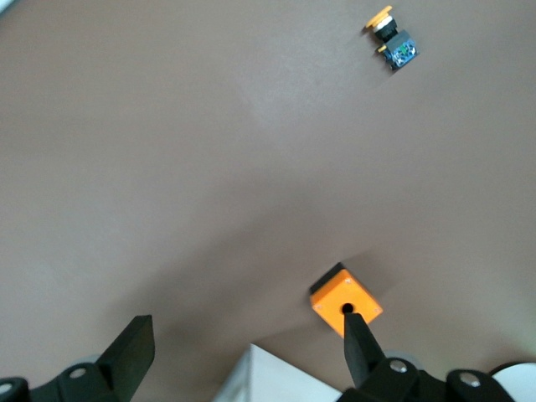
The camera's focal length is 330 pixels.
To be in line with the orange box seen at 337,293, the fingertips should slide 4.5 in to the right.
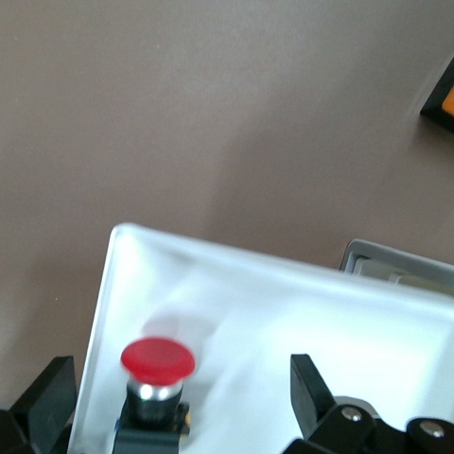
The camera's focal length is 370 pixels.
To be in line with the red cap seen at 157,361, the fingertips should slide 0.8 in to the left.
